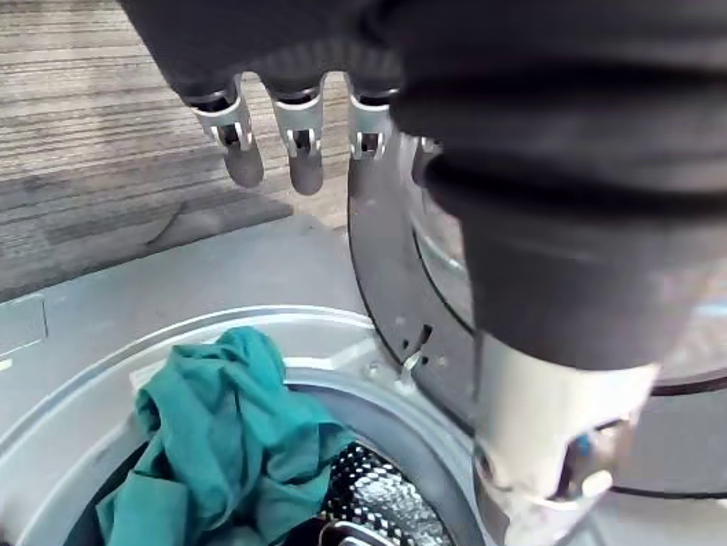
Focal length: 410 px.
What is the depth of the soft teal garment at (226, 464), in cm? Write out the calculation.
True size: about 14.2 cm
Endpoints: (150, 438), (322, 499)
Size in the image = sqrt((322 - 150)^2 + (499 - 438)^2) = 182 px
Distance from the camera = focal length * true size / size in the image = 410 * 14.2 / 182 = 32.0 cm
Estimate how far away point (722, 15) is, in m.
0.03
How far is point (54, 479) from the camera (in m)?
0.30
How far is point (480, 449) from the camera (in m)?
0.09
